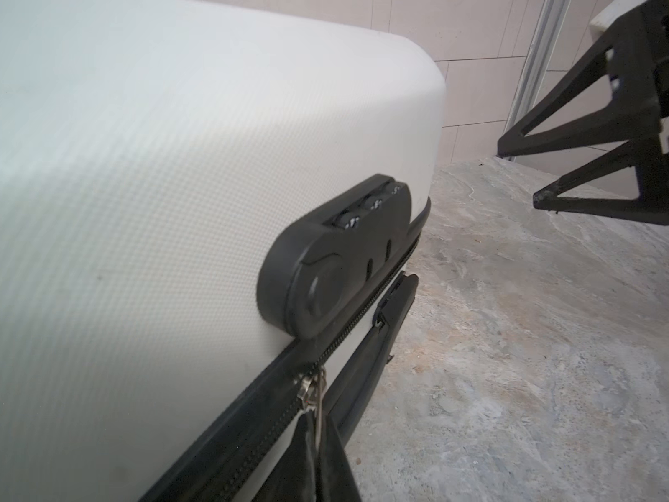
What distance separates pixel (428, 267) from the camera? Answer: Approx. 13.7 inches.
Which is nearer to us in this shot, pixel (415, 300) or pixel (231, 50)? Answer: Pixel (231, 50).
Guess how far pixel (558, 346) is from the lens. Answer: Approx. 10.1 inches.
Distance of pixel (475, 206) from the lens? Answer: Approx. 19.3 inches.
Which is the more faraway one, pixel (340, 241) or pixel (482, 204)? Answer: Pixel (482, 204).
